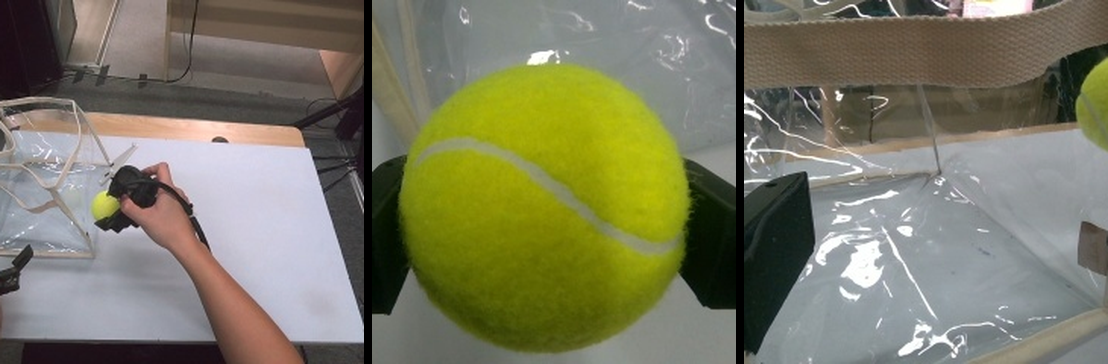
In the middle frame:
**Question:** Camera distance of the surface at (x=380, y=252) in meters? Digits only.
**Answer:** 0.068

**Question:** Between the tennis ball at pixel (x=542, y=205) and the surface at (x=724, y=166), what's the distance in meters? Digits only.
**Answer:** 0.196

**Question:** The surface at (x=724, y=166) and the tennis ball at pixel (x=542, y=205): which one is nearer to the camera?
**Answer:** tennis ball at pixel (x=542, y=205)

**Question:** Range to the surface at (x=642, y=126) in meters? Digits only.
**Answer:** 0.071

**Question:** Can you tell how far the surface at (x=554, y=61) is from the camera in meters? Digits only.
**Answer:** 0.244

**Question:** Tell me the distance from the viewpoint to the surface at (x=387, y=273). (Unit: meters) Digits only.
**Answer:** 0.072

